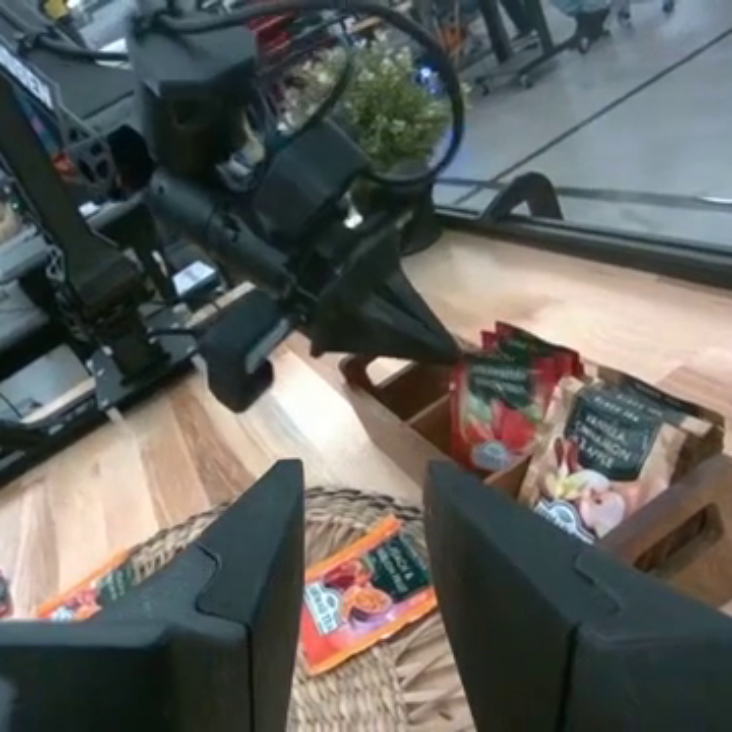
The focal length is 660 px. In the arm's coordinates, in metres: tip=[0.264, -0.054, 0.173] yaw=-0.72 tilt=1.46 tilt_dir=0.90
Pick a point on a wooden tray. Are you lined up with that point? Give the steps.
Wooden tray: pixel (694, 537)
Where the gripper would land if lowered vertically: below the image
Error right in the image ~ 0.081 m
Error up in the image ~ 0.096 m
Image right, in the arm's axes = (cos(yaw), sin(yaw)) = (cos(-0.72), sin(-0.72)) = (0.752, -0.659)
Image up, in the arm's axes = (-sin(yaw), cos(yaw)) = (0.659, 0.752)
Move = error right * image right + error up * image up = 0.081 * (0.752, -0.659) + 0.096 * (0.659, 0.752) = (0.124, 0.019) m
New position = tip + move = (0.264, -0.054) + (0.124, 0.019) = (0.388, -0.035) m
Length of the move = sqrt(0.124**2 + 0.019**2) = 0.125 m
Lined up (within 0.02 m)? 0.125 >= 0.02, so no
